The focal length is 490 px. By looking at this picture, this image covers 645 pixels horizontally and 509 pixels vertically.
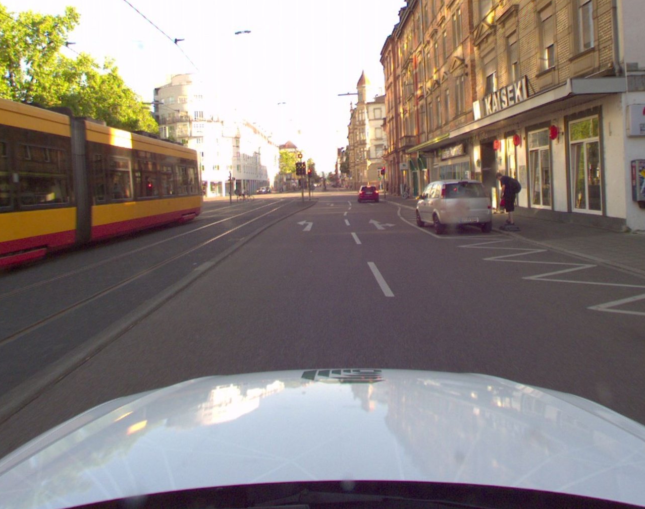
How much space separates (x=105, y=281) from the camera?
8060mm

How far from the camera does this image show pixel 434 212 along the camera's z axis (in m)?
15.0

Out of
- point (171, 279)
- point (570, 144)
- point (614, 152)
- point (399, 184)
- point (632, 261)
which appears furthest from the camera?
point (399, 184)

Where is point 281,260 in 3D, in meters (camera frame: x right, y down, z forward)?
(-0.80, 0.08, 10.01)

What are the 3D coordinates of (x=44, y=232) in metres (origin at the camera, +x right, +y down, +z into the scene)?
(-5.68, -0.48, 10.22)

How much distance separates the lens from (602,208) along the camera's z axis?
13374mm

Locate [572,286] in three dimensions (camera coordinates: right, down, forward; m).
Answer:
(3.60, 0.44, 7.07)

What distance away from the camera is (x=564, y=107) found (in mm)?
14776

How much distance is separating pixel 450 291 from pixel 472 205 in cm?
792

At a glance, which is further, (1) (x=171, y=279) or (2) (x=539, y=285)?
(1) (x=171, y=279)

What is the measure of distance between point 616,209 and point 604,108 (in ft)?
8.96

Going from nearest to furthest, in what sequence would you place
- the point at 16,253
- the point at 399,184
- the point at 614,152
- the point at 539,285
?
the point at 539,285 → the point at 16,253 → the point at 614,152 → the point at 399,184

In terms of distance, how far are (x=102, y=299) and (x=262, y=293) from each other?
211cm

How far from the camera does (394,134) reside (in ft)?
166

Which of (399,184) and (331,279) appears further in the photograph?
(399,184)

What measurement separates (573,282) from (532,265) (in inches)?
61.9

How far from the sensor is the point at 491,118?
17.6 m

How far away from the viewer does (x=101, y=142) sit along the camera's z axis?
1266 cm

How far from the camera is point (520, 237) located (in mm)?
12990

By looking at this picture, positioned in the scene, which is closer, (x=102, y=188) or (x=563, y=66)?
(x=102, y=188)

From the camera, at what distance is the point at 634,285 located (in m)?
7.03

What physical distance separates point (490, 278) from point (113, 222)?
1020 cm

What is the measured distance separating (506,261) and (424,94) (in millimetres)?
28885
